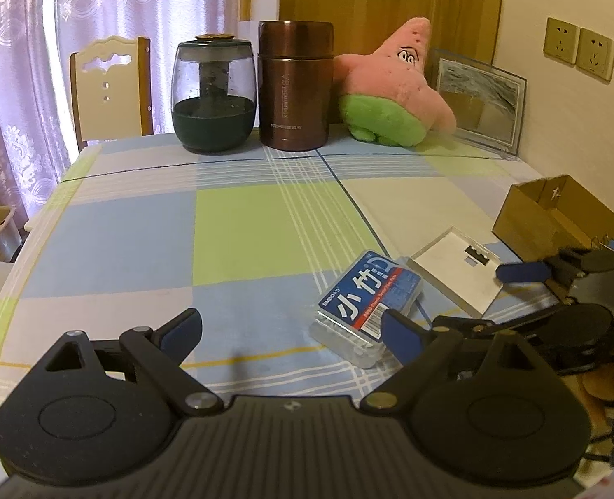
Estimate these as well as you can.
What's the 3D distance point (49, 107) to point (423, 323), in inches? approx 59 in
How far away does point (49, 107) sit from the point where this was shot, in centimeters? It's about 86 cm away.
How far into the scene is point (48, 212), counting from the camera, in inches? It's about 11 in away.
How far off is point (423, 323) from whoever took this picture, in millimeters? Around 221 mm.
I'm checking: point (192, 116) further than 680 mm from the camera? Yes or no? no
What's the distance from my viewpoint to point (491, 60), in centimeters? Somewhere near 51 cm.
